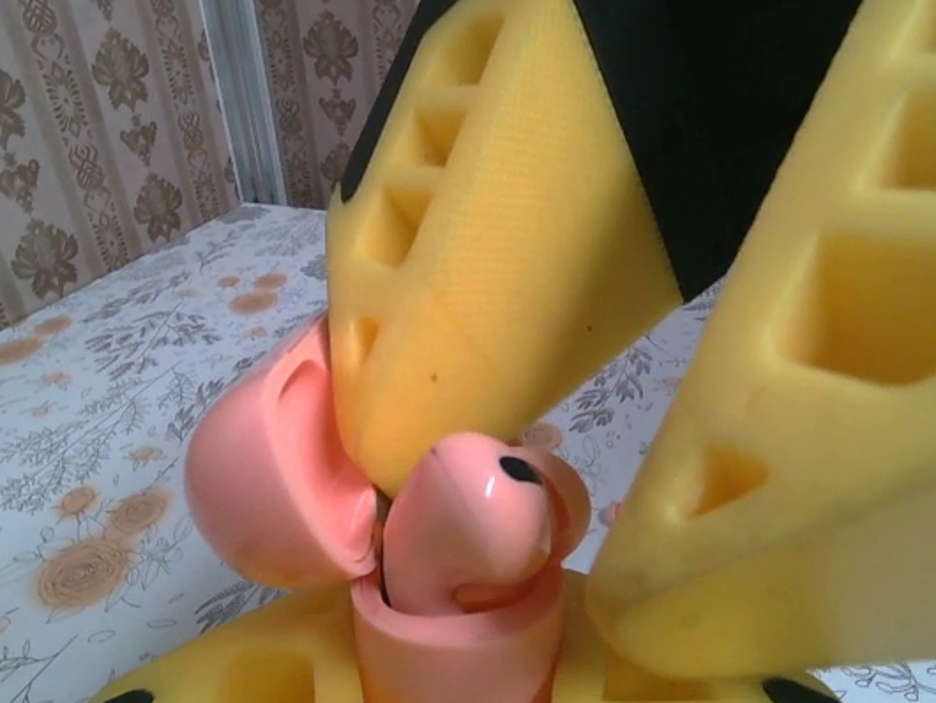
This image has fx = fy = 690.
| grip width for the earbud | 1.7 centimeters |
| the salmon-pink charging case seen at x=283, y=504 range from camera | 6.4 centimeters |
